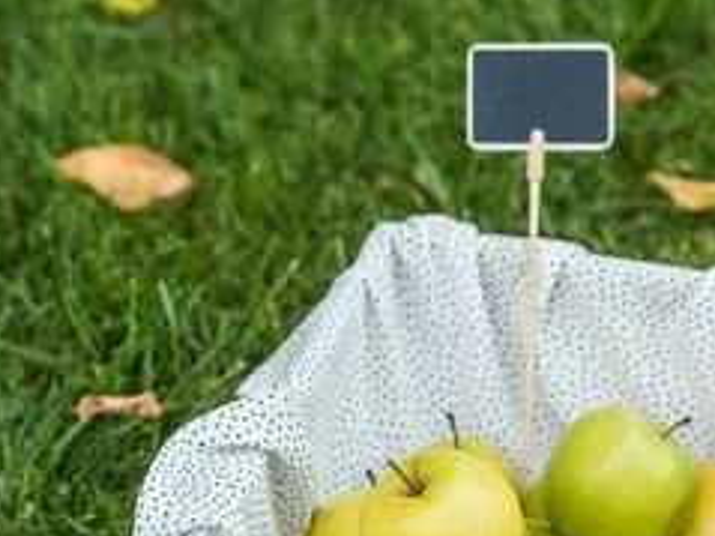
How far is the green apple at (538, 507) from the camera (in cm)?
266.9
